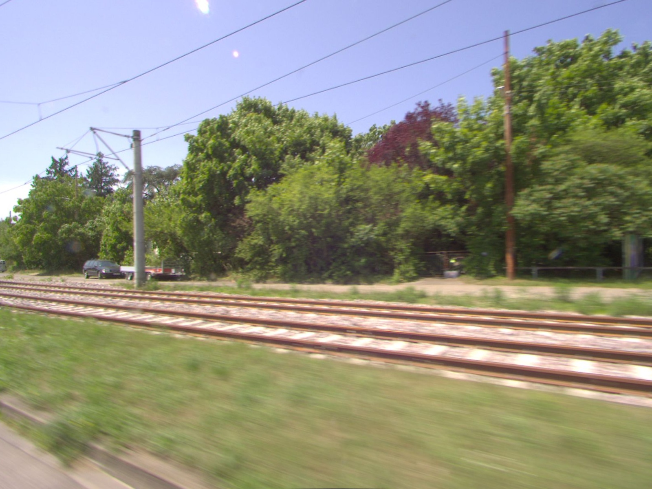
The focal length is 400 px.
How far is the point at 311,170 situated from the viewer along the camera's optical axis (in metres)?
20.8

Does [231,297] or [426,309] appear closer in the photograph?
[426,309]

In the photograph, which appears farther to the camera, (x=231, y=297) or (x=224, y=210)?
(x=224, y=210)

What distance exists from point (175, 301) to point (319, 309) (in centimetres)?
577

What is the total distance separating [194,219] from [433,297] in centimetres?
1828

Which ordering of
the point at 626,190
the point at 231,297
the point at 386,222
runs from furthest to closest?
1. the point at 386,222
2. the point at 626,190
3. the point at 231,297

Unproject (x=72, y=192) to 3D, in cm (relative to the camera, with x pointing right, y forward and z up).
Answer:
(-2919, 4703, 574)

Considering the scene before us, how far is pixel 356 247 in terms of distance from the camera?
20.1 meters

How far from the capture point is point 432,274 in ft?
66.9

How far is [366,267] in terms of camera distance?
834 inches

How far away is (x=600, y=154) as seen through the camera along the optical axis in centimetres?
1754

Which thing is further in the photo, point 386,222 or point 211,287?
point 386,222

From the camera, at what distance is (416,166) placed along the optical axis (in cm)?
2095

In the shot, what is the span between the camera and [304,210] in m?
19.0

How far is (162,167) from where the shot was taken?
60.0 m

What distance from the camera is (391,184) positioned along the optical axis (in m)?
19.5

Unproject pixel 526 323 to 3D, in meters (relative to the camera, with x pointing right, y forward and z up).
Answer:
(4.34, 8.52, -1.65)

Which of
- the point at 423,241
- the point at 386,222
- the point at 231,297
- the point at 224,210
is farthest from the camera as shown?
the point at 224,210

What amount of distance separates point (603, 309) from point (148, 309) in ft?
36.8

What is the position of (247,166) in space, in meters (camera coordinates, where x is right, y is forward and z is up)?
(-4.97, 25.82, 4.80)

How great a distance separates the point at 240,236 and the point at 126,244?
1454 centimetres

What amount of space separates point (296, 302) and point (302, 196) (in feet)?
25.9

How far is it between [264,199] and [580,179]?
549 inches
